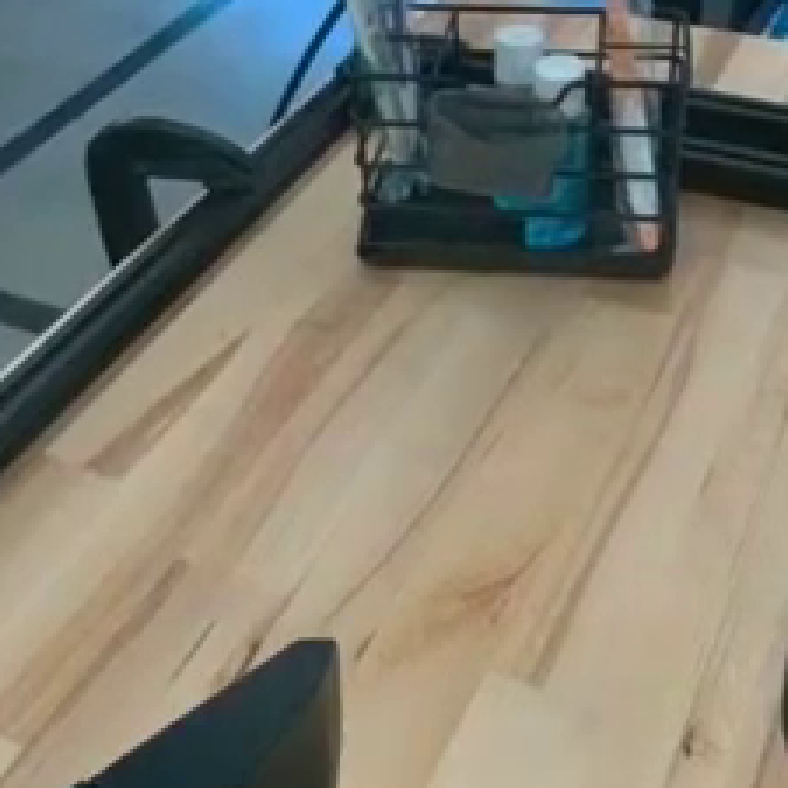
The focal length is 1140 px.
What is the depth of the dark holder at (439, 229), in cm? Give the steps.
Actual size: about 15.1 cm
Opposite edges: (359, 130), (680, 146)
Size in pixels = sqrt((680 - 359)^2 + (146 - 130)^2) = 321 px
Depth = focal length * actual size / size in pixels = 1140 * 15.1 / 321 = 53.6 cm
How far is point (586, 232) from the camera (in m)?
0.541
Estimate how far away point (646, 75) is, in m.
0.518
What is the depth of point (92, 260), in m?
2.021
